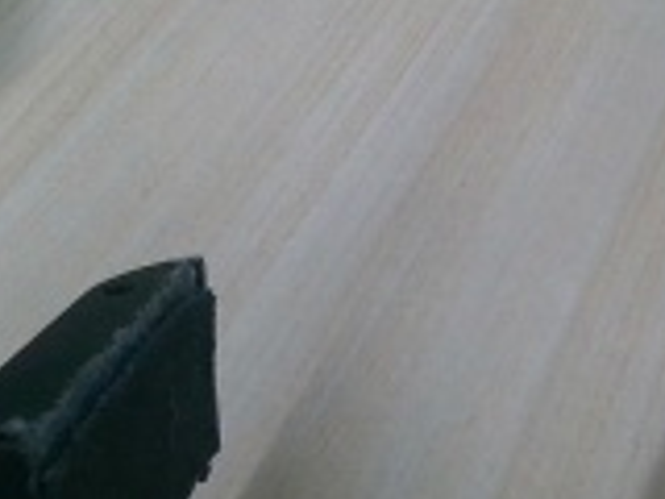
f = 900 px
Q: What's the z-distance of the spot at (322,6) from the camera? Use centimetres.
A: approximately 15.4 centimeters
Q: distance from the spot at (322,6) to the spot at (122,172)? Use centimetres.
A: approximately 4.4 centimeters
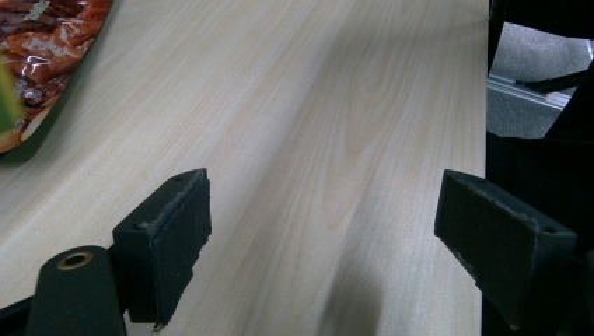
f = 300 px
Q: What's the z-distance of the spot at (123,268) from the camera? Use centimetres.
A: approximately 6.4 centimeters
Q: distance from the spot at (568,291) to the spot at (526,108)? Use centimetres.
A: approximately 127.2 centimeters
